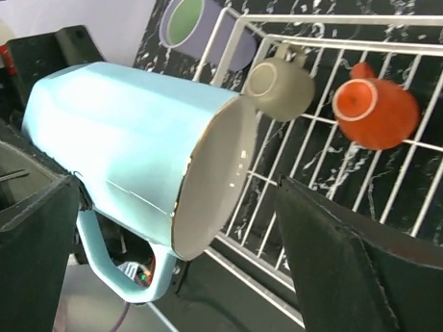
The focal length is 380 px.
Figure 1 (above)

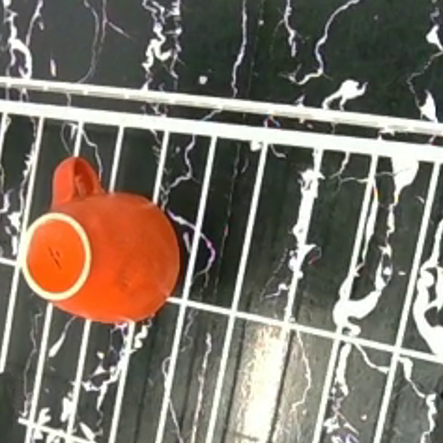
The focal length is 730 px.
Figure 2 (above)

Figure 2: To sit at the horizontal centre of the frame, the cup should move right.
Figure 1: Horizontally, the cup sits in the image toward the right.
